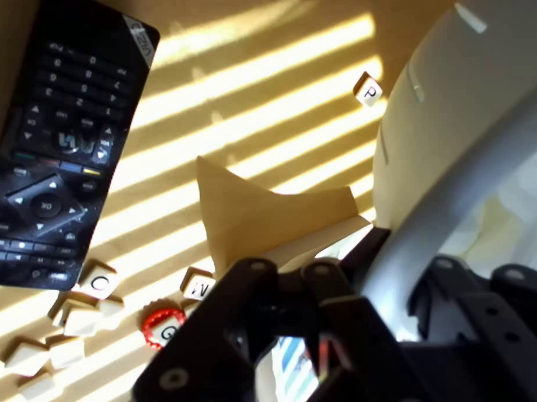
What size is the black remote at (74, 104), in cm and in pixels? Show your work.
Real size ≈ 15.9 cm
Opposite edges: (21, 286), (104, 5)
Size in pixels = √((104 − 21)² + (286 − 5)²) = 293 px
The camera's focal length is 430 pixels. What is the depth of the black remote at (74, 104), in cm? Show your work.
Distance from the camera = focal length × real size / size in pixels = 430 × 15.9 / 293 = 23.3 cm
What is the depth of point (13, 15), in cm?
21.5
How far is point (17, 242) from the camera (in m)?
0.228
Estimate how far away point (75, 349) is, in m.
0.290
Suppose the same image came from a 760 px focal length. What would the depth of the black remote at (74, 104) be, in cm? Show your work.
Distance from the camera = focal length × real size / size in pixels = 760 × 15.9 / 293 = 41.2 cm
